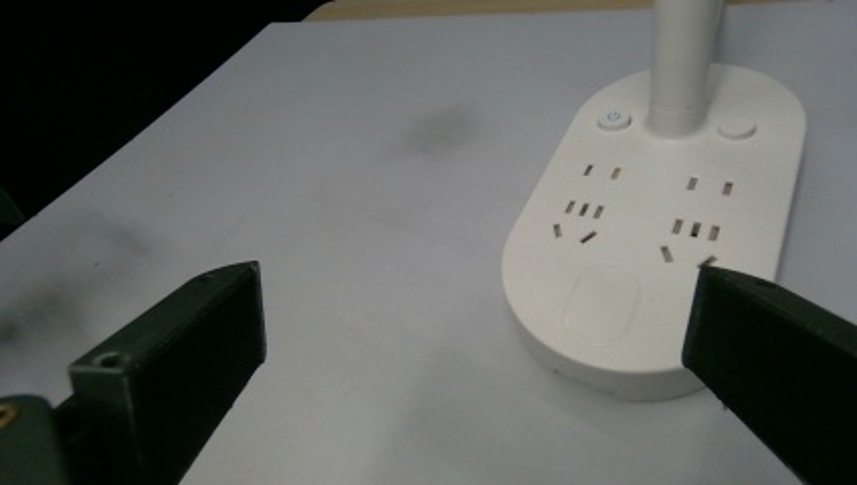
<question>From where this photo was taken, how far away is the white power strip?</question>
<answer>174 mm</answer>
